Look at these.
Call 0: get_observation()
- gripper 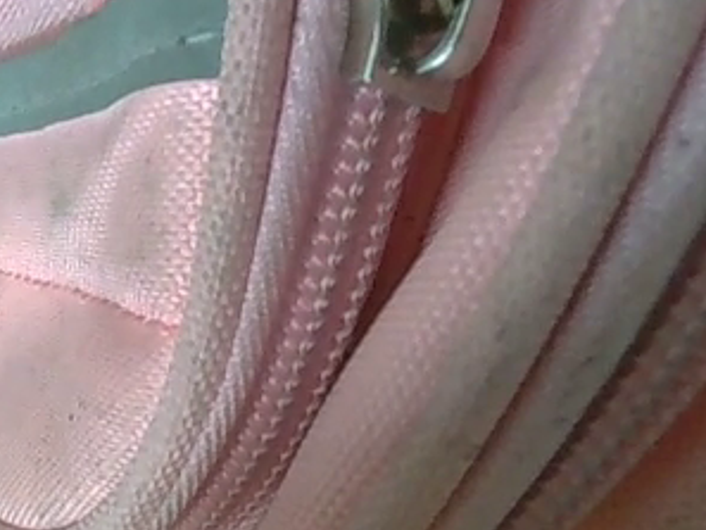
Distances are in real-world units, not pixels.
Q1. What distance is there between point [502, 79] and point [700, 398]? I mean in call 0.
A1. Going straight from point [502, 79] to point [700, 398] covers 0.027m.

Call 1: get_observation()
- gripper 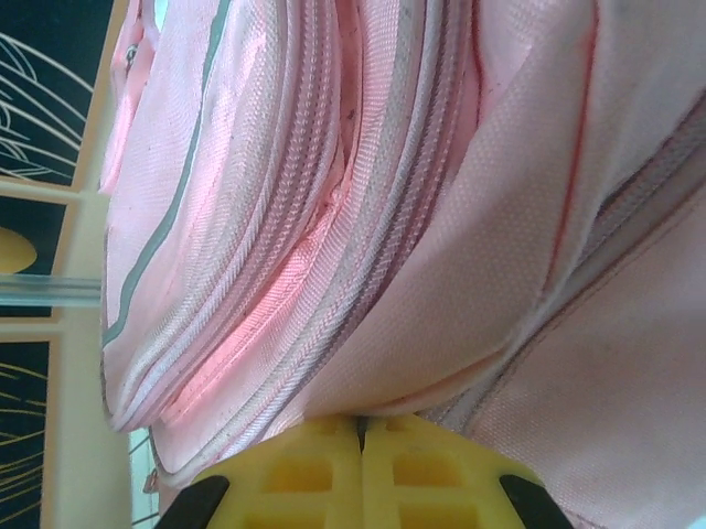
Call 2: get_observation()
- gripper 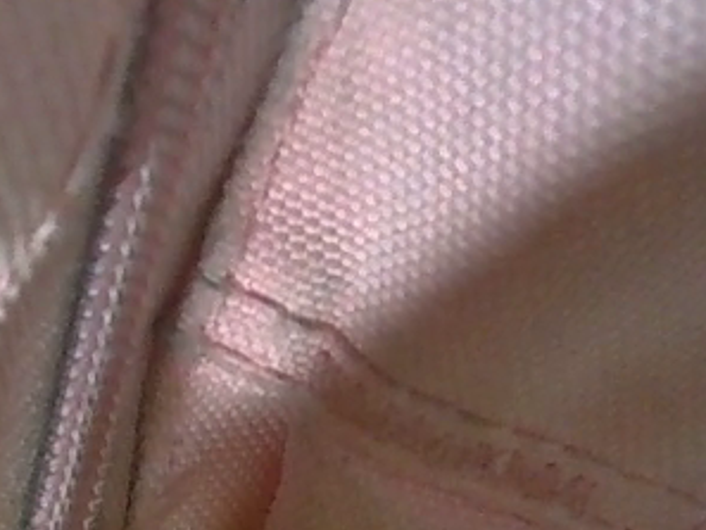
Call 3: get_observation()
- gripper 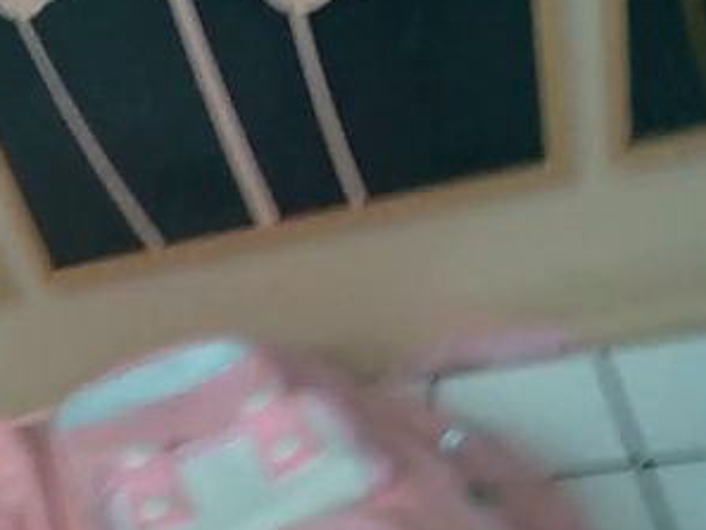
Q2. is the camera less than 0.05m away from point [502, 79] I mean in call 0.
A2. No

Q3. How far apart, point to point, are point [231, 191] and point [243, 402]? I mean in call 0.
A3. The segment joining point [231, 191] and point [243, 402] has a length of 0.018m.

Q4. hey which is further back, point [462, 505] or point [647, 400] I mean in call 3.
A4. Comparing how far point [462, 505] and point [647, 400] are from the camera, the farther is point [647, 400].

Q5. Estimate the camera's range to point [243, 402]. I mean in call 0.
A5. The z-distance from the camera to point [243, 402] is 0.078m.

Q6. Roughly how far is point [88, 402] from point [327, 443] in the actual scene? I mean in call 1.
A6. The vector from point [88, 402] to point [327, 443] has a length of 0.818m.

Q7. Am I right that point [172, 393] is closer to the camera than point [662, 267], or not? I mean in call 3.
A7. Yes

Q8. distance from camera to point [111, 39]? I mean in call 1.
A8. The estimated depth of point [111, 39] from the camera is 0.440m.

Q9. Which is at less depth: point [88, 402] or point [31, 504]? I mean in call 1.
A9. Comparing point [88, 402] and point [31, 504], the smaller distance from the camera belongs to point [31, 504].

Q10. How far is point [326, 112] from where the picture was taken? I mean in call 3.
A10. Seen from the camera, point [326, 112] lies at a depth of 0.546m.

